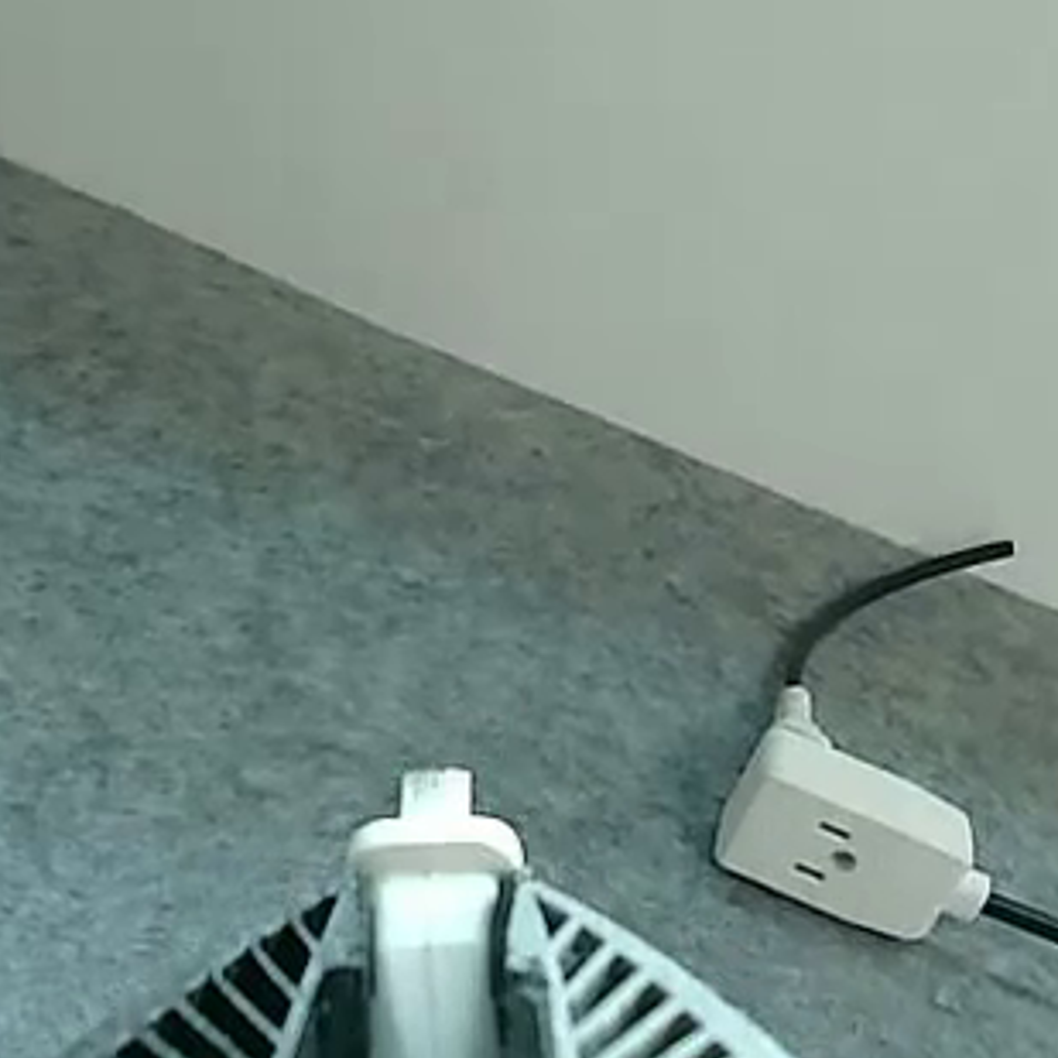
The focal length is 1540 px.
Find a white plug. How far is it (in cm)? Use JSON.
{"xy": [823, 826], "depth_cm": 31.7}
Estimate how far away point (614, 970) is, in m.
0.114
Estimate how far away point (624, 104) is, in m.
0.426
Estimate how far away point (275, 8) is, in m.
0.437
